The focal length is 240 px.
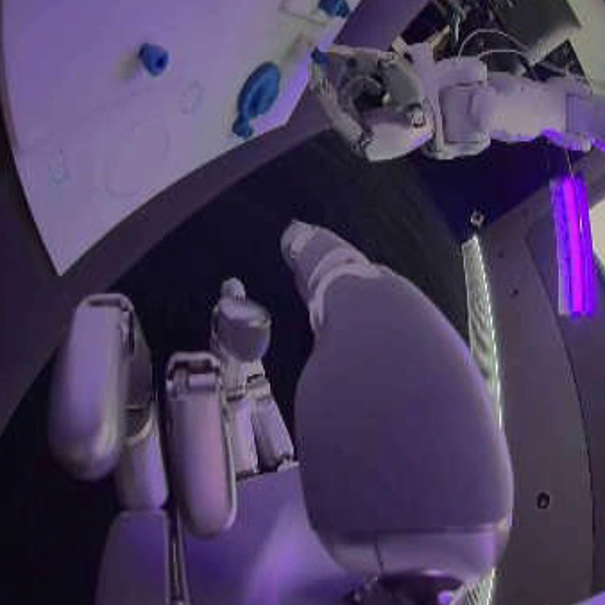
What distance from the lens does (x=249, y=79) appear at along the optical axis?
0.700 ft

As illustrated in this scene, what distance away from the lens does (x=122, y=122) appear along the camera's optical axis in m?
0.125

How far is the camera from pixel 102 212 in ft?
0.526

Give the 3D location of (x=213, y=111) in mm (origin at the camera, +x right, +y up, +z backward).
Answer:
(-89, 158, -211)

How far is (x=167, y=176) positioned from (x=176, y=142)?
3.6 cm

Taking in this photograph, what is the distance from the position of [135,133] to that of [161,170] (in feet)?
0.211

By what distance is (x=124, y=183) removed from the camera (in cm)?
16.7

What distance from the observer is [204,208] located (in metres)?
0.361

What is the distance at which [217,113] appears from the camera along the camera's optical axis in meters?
0.219

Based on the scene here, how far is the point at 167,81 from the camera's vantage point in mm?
135

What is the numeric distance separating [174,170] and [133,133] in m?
0.085

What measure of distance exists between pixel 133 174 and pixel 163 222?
134 mm

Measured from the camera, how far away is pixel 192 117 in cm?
18.9

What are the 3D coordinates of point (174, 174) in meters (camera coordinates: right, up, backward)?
(-0.137, 0.113, -0.228)

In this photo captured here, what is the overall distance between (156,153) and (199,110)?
0.051 metres

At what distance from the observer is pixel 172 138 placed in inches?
7.34

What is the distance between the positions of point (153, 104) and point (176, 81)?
2.2 cm

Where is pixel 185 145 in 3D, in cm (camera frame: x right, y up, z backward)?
(-11.8, 13.0, -21.2)
